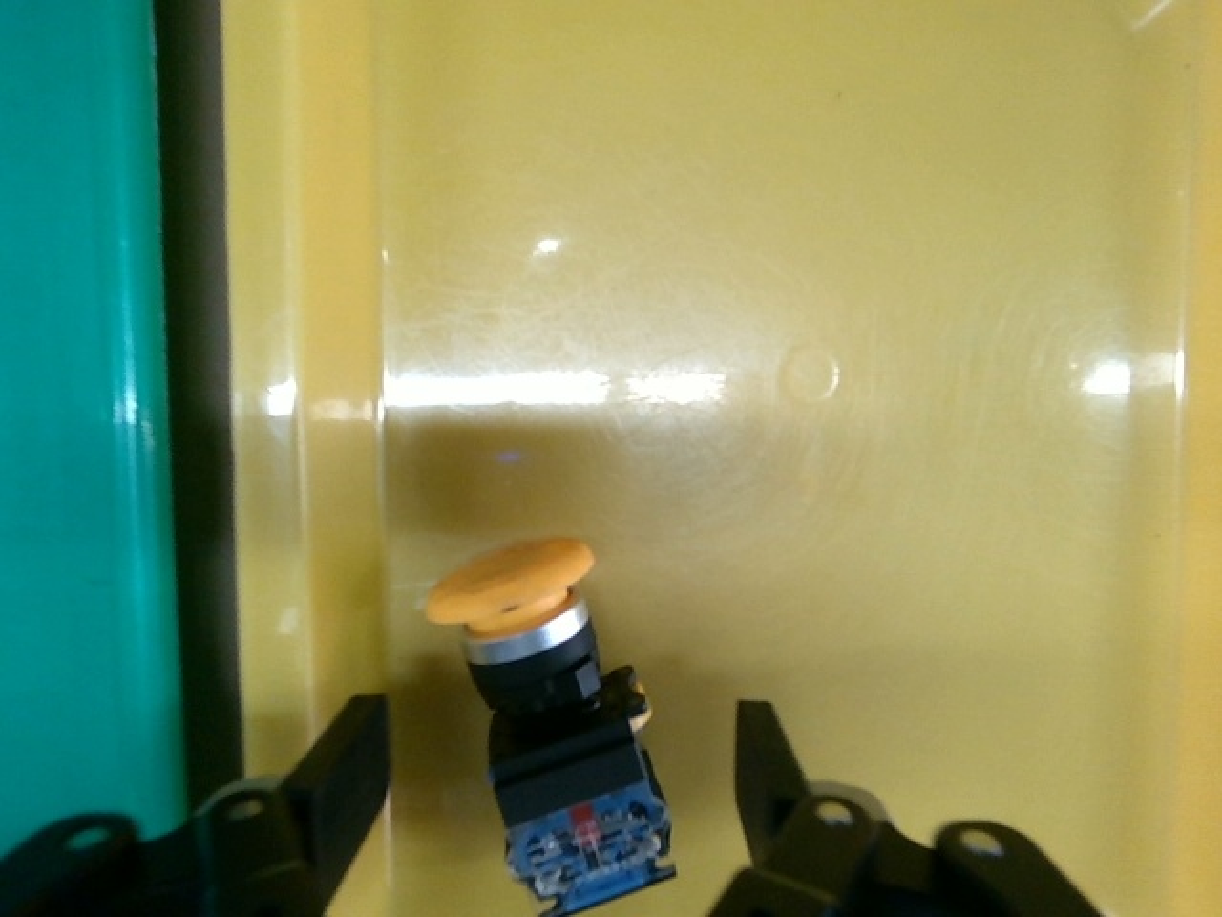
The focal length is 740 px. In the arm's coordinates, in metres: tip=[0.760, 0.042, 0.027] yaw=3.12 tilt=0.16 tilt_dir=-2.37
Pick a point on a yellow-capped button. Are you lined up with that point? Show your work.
Yellow-capped button: pixel (545, 736)
Going straight down, the gripper lands at: (567, 730)
Gap right in the image ≈ -0.005 m
Gap up in the image ≈ 0.000 m
Image right, in the arm's axes = (cos(yaw), sin(yaw)) = (cos(3.12), sin(3.12)) = (-1.000, 0.022)
Image up, in the arm's axes = (-sin(yaw), cos(yaw)) = (-0.022, -1.000)
Move = gap right · image right + gap up · image up = -0.005 · (-1.000, 0.022) + 0.000 · (-0.022, -1.000) = (0.005, 0.000) m
Target = tip + move = (0.760, 0.042) + (0.005, 0.000) = (0.765, 0.042) m
Length of the move = √(0.005² + 0.000²) = 0.005 m
Lined up (within 0.02 m)? 0.005 < 0.02, so yes
